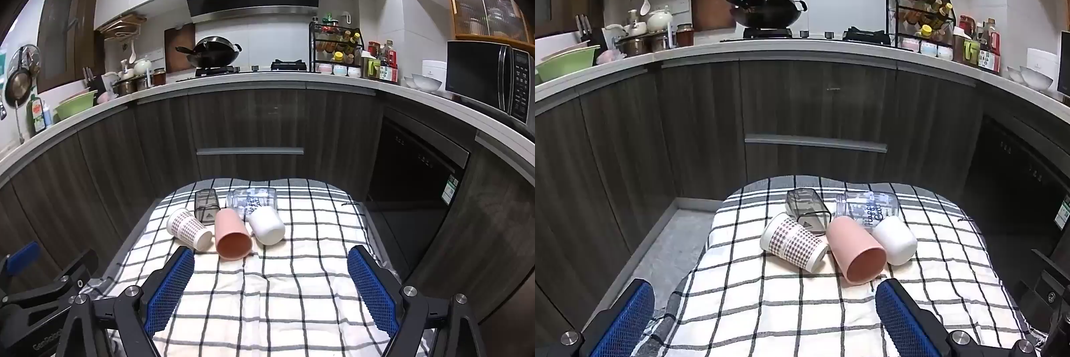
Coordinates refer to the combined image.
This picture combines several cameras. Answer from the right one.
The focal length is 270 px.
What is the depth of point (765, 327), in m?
0.34
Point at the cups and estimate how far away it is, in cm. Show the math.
Pixel: (856, 249)
Opposite edges: (834, 257), (875, 238)
Size in pixels = sqrt((875 - 834)^2 + (257 - 238)^2) = 45 px
Real size ≈ 6.8 cm
Depth = focal length * real size / size in pixels = 270 * 6.8 / 45 = 40.8 cm
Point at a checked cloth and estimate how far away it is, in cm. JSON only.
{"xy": [811, 346], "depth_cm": 31.2}
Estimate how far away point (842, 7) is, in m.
1.14
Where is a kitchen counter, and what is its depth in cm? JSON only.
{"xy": [697, 53], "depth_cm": 90.7}
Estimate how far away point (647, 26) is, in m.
1.23
